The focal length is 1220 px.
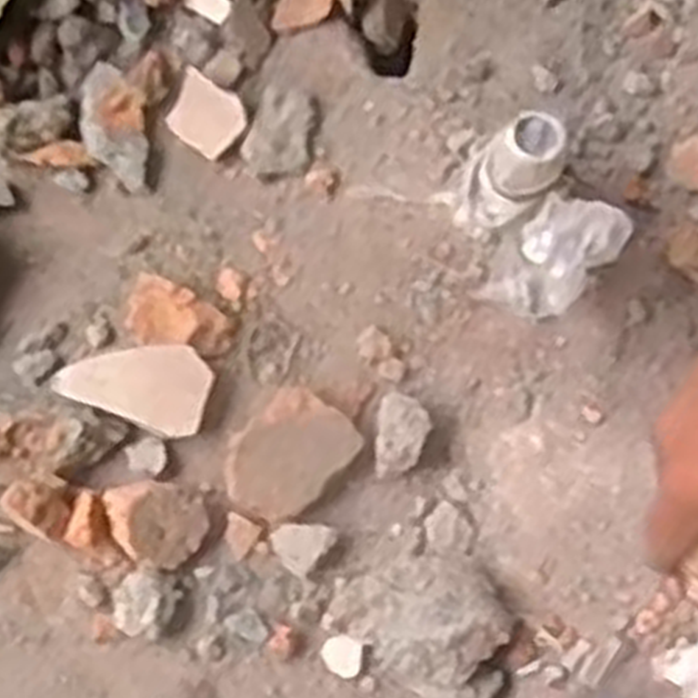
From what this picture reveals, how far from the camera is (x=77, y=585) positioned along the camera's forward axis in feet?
1.763

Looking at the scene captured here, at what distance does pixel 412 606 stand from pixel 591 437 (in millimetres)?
113

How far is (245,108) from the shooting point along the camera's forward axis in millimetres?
601

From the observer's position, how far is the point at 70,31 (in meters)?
0.596

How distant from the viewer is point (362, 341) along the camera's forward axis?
0.581 metres

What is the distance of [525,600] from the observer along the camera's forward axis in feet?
1.772

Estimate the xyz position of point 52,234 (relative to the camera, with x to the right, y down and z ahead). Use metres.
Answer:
(-0.144, -0.055, 0.593)

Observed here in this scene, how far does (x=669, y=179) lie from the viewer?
602 mm

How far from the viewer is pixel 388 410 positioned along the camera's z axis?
1.844 feet

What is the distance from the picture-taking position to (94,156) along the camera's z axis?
0.594 metres

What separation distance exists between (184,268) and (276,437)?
0.099m

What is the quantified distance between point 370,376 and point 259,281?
0.070 metres

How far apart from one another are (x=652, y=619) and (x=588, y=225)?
0.172 meters

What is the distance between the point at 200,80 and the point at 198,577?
0.234 meters

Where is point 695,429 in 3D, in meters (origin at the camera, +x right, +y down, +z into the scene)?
(0.122, 0.029, 0.443)

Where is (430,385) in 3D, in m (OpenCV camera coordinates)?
(0.038, 0.018, 0.580)

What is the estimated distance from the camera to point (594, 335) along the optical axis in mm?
577
